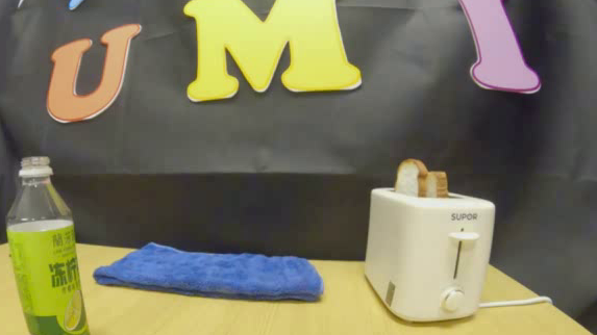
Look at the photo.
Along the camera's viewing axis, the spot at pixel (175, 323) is 0.322 m out.
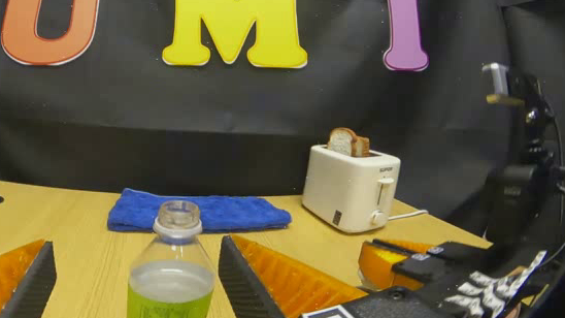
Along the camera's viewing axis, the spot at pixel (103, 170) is 0.623 m out.
